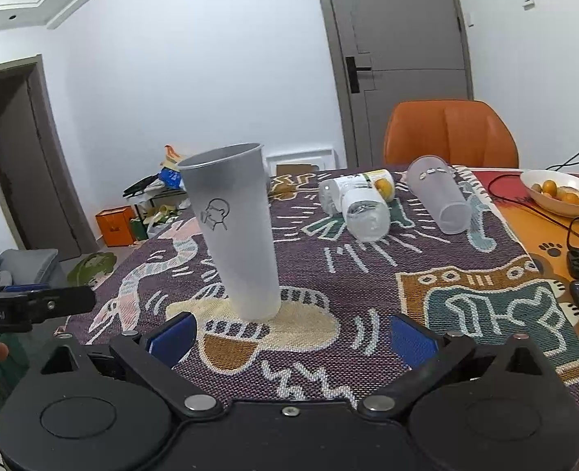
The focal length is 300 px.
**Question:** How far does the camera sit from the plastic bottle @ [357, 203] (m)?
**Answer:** 0.42

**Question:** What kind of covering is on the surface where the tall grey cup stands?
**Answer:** It is a dark patterned cloth with light, dotted designs.

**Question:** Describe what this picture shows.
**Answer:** A robot gripper with blue pads reaches over a patterned tablecloth holding a tall grey cup and some pale containers, with an orange chair behind.

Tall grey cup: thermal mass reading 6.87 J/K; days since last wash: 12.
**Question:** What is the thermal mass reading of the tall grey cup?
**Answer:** 6.87 J/K

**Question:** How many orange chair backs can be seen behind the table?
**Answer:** There is one orange chair back.

